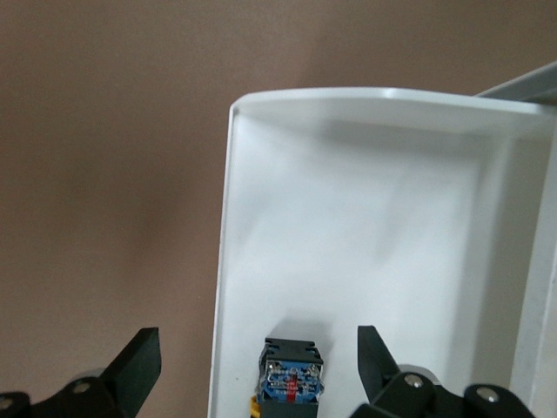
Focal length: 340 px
### Who's closer to the camera, the drawer floor at 365,226 or the surface at 64,73? Reply in plain English.
The drawer floor at 365,226 is closer.

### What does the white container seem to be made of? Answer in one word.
Plastic

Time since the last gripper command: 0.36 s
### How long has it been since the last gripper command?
0.36 s

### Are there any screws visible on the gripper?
Yes, there are round metal screws on it.

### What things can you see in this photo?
A white open container, a small black, blue and red object, a brown surface and two black gripper fingers.

